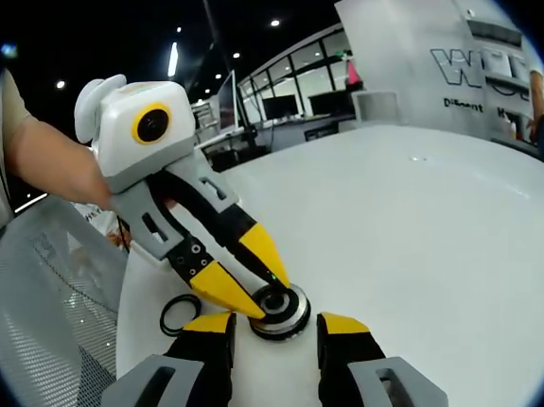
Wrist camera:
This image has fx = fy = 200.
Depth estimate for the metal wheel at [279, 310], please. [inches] 4.5
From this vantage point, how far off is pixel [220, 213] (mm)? 134
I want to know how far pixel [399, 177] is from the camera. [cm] 29.4
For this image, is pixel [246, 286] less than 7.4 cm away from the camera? nope
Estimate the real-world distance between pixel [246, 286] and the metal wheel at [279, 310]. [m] 0.059
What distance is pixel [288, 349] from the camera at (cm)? 10.4
